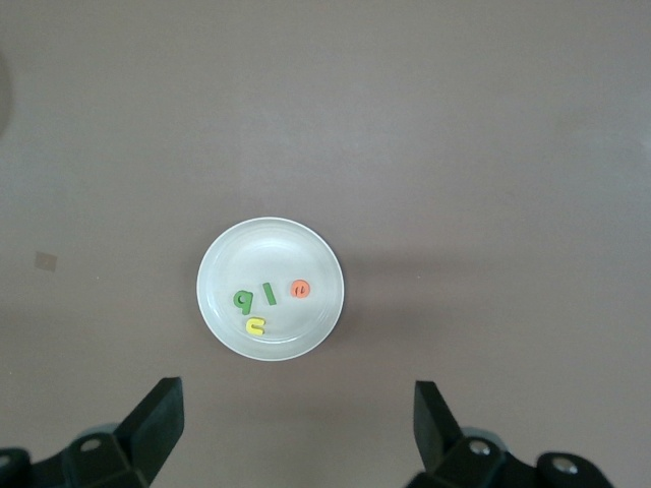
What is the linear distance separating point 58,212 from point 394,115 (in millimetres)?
482

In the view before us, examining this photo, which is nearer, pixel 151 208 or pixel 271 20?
pixel 271 20

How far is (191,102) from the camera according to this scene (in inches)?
20.60

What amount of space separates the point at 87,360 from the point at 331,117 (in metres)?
0.494

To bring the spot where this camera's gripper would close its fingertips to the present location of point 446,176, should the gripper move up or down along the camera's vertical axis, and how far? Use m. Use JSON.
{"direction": "up", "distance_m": 0.154}

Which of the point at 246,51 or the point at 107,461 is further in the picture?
the point at 246,51

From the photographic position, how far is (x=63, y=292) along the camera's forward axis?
0.558 m

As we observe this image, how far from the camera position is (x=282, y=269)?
1.792 ft

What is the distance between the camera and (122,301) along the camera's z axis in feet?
1.835

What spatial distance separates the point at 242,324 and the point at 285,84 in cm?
33.2

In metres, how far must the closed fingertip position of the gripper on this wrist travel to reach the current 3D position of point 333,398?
0.441

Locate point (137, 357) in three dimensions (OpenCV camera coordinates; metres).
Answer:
(-0.277, 0.163, 0.570)

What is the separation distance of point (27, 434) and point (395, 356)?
56.2 centimetres

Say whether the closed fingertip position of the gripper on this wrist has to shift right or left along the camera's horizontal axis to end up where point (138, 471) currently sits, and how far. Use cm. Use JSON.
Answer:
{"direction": "left", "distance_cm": 4.5}

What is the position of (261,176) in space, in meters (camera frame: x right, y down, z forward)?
(-0.090, -0.094, 0.535)

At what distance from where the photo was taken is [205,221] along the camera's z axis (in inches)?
21.39

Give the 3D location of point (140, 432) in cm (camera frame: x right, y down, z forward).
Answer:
(-5.6, 5.6, 11.6)

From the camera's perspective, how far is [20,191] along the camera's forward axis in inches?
21.29

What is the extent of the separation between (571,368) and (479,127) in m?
0.369

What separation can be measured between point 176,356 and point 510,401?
490 millimetres

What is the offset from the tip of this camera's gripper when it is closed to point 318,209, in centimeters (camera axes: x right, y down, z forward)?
(-0.2, -10.9, 37.6)

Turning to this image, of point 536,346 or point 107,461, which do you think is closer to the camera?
point 107,461

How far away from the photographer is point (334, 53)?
0.513m

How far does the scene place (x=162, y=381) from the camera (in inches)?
5.67

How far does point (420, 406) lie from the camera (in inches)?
5.40

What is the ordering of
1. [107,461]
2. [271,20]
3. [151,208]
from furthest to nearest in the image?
[151,208], [271,20], [107,461]

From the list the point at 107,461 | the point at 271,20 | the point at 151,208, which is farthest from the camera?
the point at 151,208
